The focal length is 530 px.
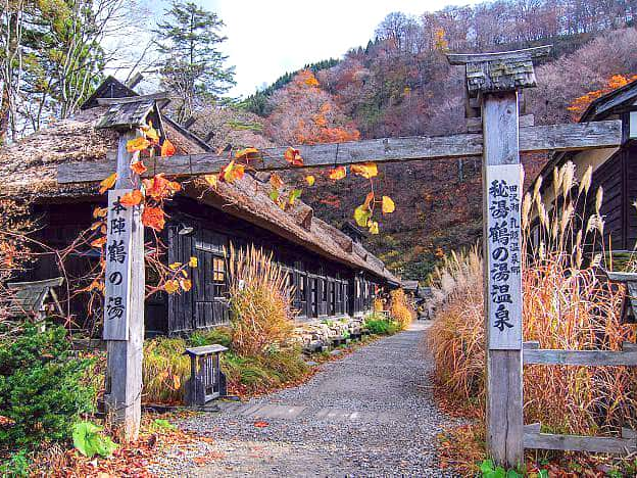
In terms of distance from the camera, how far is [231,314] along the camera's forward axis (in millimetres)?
7362

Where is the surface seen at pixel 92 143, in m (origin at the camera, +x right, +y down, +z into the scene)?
(-3.59, -1.51, 8.37)

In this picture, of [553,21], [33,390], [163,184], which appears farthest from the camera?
[553,21]

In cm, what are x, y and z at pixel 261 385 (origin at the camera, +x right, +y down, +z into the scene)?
(-74, 190, 691)

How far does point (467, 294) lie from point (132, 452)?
4.29 metres

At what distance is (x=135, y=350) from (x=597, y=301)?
12.0 ft

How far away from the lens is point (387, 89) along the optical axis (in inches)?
2064

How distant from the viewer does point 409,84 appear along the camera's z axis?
172 feet

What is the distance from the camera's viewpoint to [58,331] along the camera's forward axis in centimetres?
398

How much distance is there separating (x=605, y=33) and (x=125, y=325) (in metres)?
48.5

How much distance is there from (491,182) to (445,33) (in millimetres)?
61127

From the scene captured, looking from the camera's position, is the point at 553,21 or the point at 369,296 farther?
the point at 553,21

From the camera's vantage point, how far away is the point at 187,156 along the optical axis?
4314 mm

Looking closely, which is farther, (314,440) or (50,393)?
(314,440)

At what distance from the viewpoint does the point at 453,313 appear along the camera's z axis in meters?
6.32

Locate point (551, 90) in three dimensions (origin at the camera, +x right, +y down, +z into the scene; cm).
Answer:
(1444, -921, 3353)

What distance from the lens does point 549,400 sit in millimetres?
3724

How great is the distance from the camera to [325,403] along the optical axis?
6.16m

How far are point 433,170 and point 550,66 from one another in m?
10.6

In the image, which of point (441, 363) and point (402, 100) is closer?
point (441, 363)

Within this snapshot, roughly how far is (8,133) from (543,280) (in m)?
17.1

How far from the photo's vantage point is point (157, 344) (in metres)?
6.83

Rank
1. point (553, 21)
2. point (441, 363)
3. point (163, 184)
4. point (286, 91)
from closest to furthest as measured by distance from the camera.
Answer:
1. point (163, 184)
2. point (441, 363)
3. point (286, 91)
4. point (553, 21)
